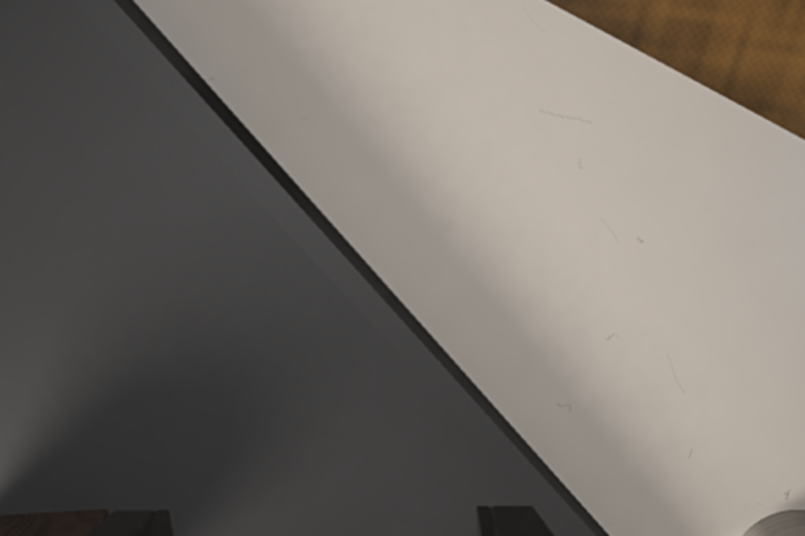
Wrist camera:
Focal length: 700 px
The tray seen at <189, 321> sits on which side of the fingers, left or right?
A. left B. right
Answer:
A
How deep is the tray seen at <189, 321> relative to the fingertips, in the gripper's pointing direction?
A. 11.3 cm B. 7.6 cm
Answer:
A
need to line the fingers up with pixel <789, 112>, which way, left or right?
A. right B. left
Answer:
A
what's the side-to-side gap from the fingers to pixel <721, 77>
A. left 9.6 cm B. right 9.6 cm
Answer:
B
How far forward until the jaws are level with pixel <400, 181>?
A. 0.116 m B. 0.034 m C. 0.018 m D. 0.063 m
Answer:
A
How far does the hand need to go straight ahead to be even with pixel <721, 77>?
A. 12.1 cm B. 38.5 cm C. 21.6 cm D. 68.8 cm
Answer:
A
